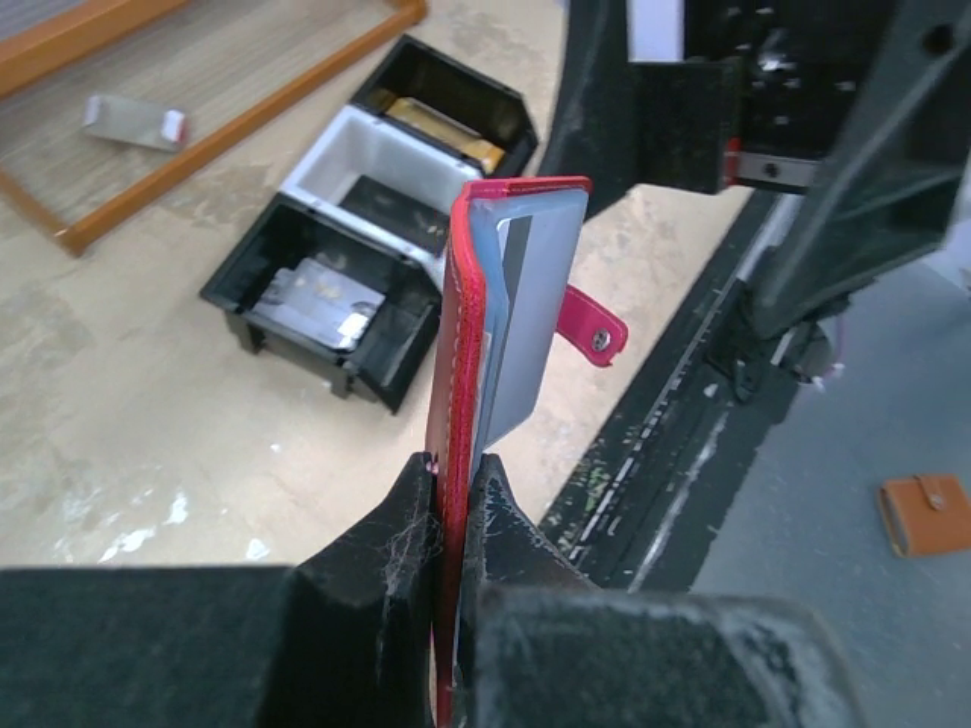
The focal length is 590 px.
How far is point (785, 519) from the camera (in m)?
0.59
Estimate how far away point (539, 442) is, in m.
0.57
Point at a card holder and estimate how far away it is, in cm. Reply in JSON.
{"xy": [926, 508], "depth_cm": 61.4}
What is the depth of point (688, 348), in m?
0.65
